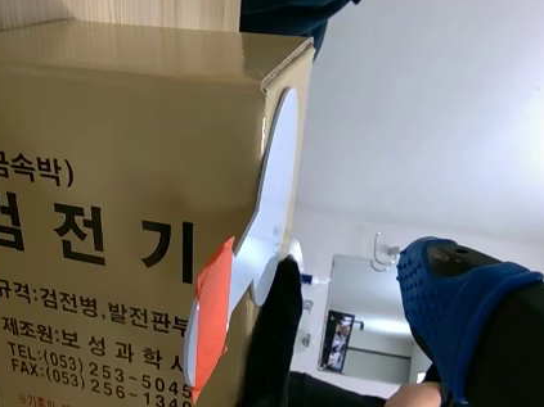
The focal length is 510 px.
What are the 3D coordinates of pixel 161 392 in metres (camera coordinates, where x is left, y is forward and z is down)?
(0.039, 0.172, 0.067)

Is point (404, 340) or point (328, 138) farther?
point (404, 340)

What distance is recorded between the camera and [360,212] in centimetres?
249.6

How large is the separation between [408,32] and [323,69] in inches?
11.27

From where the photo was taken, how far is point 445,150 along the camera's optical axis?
183.5cm

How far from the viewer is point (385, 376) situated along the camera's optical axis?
2660mm

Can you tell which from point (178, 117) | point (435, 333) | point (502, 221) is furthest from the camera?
point (502, 221)

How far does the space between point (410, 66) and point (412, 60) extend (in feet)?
0.066

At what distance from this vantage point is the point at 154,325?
0.528 feet

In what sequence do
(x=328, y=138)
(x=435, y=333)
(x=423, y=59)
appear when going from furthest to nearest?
(x=328, y=138) → (x=423, y=59) → (x=435, y=333)

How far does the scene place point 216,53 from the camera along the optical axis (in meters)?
0.161

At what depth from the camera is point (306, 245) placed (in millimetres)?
2619

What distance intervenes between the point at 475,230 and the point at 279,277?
242.6 centimetres

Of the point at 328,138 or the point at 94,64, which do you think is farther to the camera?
the point at 328,138

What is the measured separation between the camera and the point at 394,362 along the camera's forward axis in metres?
2.676

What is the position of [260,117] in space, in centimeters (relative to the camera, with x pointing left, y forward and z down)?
(0.3, 12.9, -2.2)

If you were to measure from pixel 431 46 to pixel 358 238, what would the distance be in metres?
1.341

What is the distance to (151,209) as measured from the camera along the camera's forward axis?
144 mm

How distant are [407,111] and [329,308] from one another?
1.331 metres

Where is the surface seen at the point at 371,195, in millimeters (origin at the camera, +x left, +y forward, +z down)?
(-440, 2297, -31)

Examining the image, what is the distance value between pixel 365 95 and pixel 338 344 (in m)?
1.526

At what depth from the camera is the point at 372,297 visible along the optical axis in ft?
8.749
